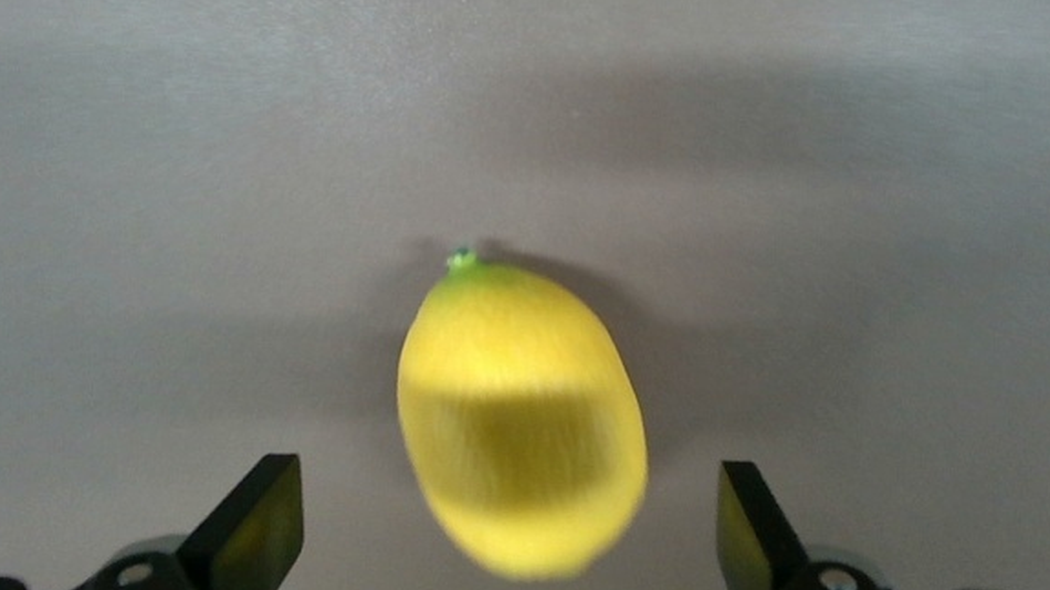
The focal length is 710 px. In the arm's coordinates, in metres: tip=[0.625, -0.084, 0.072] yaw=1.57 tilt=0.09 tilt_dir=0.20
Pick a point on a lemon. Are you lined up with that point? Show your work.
Lemon: pixel (523, 419)
Spot straight below the gripper: (513, 458)
Gap right in the image ≈ 0.003 m
Gap up in the image ≈ 0.009 m
Image right, in the arm's axes = (cos(yaw), sin(yaw)) = (cos(1.57), sin(1.57)) = (0.001, 1.000)
Image up, in the arm's axes = (-sin(yaw), cos(yaw)) = (-1.000, 0.001)
Move = gap right × image right + gap up × image up = 0.003 × (0.001, 1.000) + 0.009 × (-1.000, 0.001) = (-0.009, 0.003) m
Goal = tip + move = (0.625, -0.084) + (-0.009, 0.003) = (0.616, -0.081) m
Length of the move = √((-0.009)² + 0.003²) = 0.009 m
Lined up (within 0.02 m)? 0.009 < 0.02, so yes
